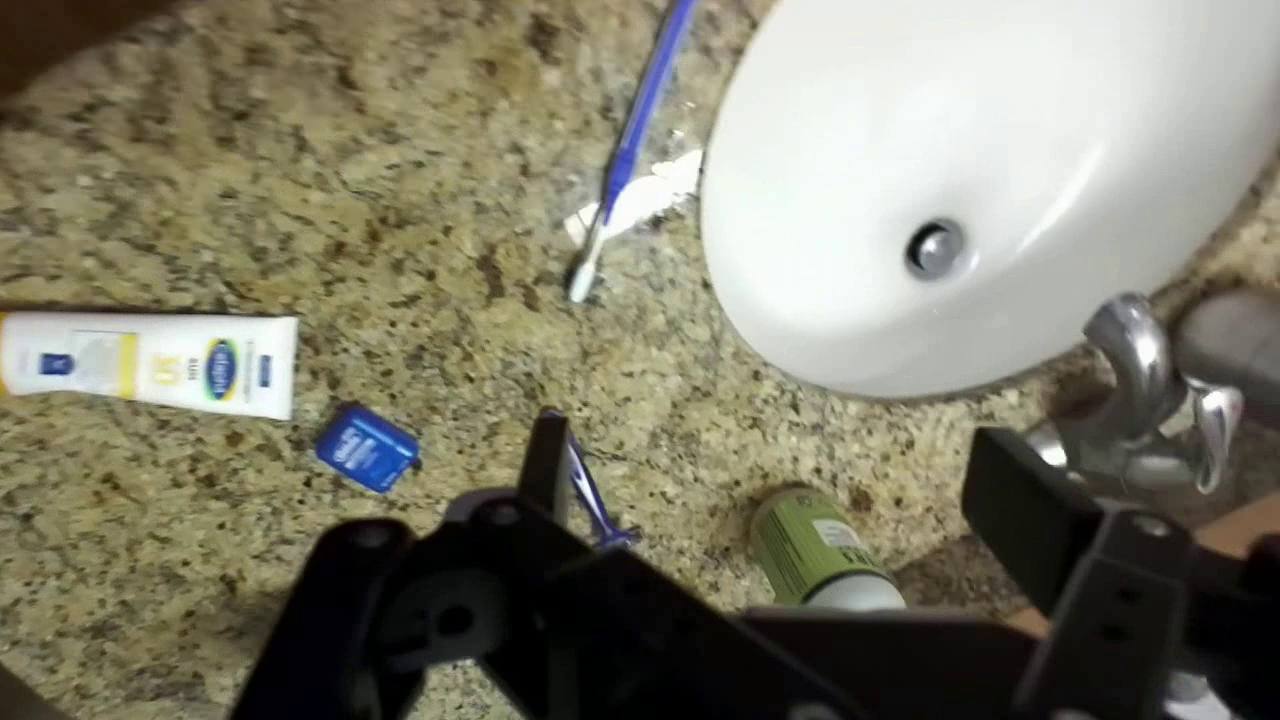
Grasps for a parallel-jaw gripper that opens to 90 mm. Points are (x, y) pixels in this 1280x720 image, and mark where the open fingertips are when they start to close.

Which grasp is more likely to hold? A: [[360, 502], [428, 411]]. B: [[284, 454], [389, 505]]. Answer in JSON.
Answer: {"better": "A", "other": "misses"}

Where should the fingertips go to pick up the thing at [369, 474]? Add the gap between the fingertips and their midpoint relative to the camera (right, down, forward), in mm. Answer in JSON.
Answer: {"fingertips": [[316, 416], [415, 476]], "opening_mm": 72, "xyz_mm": [-173, 53, 465]}

